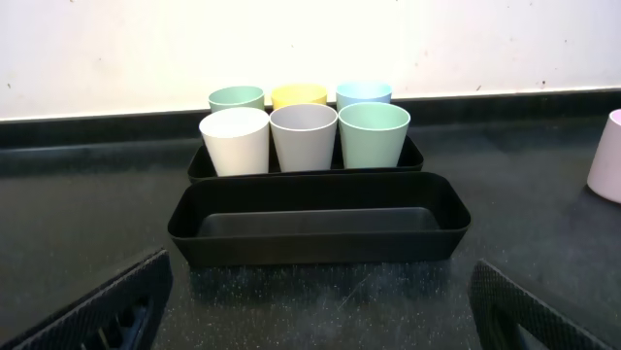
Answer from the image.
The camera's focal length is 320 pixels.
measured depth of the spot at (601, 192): 34.2 centimeters
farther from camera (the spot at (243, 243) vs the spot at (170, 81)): the spot at (170, 81)
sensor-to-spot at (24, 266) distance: 29.8 centimeters
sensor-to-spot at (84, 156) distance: 47.1 centimeters
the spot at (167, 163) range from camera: 44.2 centimeters
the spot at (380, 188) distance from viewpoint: 33.0 centimeters
